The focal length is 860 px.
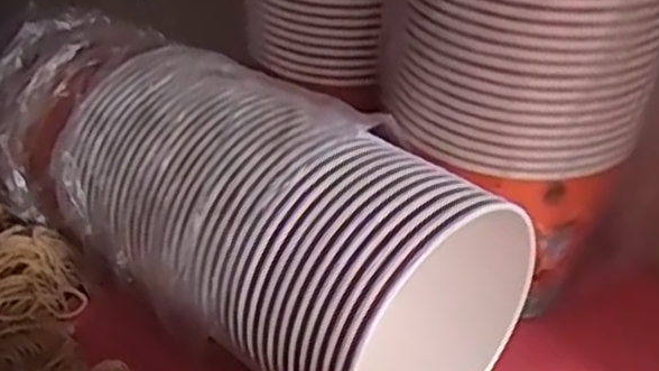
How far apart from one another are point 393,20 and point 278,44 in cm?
11.1

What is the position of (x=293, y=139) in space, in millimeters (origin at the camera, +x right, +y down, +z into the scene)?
(-22, -27, 515)

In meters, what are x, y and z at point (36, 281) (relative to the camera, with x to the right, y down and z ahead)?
(-0.197, 0.065, 0.564)

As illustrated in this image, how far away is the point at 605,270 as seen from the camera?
63.9 cm

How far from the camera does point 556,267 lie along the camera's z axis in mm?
612

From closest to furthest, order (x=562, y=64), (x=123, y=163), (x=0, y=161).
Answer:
(x=562, y=64), (x=123, y=163), (x=0, y=161)

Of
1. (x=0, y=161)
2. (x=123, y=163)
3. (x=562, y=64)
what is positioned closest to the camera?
(x=562, y=64)

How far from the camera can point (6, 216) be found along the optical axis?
0.62 metres

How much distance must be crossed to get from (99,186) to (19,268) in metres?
0.08

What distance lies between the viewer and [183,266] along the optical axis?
50.1 cm

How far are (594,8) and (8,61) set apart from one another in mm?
420

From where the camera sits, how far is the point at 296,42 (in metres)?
0.65

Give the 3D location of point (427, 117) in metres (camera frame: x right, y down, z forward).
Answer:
(0.060, -0.042, 0.544)

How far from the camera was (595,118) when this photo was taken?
0.52 metres

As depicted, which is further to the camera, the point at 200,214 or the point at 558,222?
the point at 558,222

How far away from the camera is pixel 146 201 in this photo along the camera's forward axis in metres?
0.54

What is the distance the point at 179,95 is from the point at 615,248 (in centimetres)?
32.4

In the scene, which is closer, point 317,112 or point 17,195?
point 317,112

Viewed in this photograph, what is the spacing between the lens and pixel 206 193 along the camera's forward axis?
0.51 m

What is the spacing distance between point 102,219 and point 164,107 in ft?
0.28

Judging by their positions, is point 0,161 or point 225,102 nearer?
point 225,102

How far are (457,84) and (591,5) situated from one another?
3.29 inches

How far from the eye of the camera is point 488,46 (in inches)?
19.37
